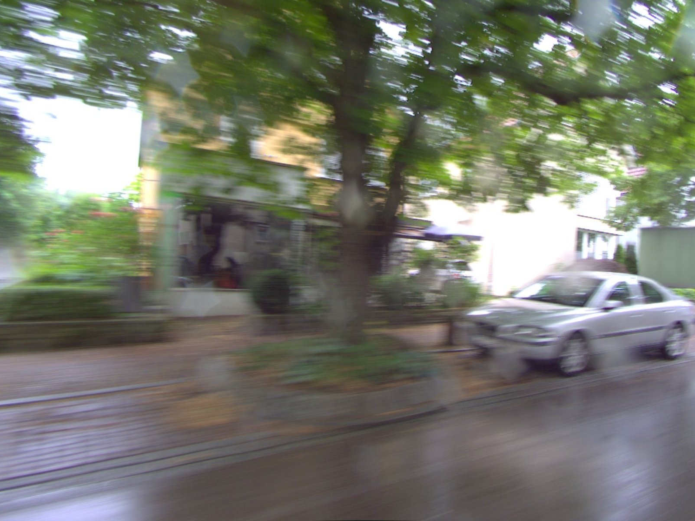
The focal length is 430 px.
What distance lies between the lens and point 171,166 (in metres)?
8.30

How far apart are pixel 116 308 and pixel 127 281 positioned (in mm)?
475

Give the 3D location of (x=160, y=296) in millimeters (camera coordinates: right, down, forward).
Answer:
(-4076, 768, 9582)

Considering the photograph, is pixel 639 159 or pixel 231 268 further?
pixel 231 268

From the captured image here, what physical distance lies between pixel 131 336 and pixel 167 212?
10.8 ft

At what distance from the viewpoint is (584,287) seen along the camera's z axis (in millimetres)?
8364

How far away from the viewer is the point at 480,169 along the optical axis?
30.5ft

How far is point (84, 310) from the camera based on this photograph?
7.12 metres

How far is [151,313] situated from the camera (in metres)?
7.74

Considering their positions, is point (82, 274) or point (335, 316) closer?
point (335, 316)

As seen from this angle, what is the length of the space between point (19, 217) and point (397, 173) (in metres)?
31.1

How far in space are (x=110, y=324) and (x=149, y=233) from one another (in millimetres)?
2000

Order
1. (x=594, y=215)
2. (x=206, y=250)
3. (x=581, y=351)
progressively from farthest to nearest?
(x=594, y=215) → (x=206, y=250) → (x=581, y=351)

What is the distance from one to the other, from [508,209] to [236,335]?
615 cm

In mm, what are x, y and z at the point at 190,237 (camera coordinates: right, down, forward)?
(-3693, -518, 10255)

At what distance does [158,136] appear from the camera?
5.37 metres

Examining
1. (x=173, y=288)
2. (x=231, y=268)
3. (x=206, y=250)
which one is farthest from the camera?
(x=231, y=268)

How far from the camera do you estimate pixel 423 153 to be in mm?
5645

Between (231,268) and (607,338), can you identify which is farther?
(231,268)

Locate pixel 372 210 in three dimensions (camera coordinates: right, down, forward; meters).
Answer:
(0.34, -0.64, 5.68)

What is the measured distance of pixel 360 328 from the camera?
17.9 ft

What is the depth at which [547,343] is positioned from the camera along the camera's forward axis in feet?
18.6

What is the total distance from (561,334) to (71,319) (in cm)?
730
